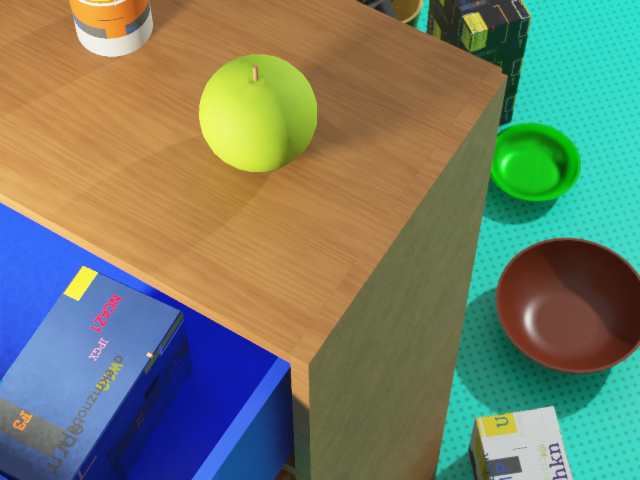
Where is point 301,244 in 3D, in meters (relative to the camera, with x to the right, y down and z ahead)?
(-0.009, 0.002, 0.695)

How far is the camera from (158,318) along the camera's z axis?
29.49 inches

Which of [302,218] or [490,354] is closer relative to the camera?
[302,218]

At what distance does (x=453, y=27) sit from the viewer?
1.344m

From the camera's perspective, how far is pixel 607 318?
1.328 meters

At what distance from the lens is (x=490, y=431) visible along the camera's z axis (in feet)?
3.906

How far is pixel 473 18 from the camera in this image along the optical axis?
4.303 ft

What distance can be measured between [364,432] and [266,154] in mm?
242

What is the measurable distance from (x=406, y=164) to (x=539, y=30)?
0.848 metres

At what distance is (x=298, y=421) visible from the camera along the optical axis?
724mm

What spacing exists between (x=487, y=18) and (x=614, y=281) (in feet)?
0.919

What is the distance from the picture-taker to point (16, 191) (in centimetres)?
71.3

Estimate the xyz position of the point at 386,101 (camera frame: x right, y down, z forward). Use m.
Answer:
(0.036, -0.074, 0.743)

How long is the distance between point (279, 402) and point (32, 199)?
164mm

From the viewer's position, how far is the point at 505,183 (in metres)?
1.409

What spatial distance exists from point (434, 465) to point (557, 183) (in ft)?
1.183

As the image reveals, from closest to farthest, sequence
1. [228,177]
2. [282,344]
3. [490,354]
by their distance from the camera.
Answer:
[282,344]
[228,177]
[490,354]

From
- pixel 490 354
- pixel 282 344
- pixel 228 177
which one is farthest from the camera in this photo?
pixel 490 354

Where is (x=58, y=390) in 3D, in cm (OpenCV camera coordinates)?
(-13.7, 7.9, 72.7)

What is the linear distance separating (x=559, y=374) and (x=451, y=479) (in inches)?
5.90

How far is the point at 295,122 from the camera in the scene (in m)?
0.682

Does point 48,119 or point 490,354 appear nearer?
point 48,119
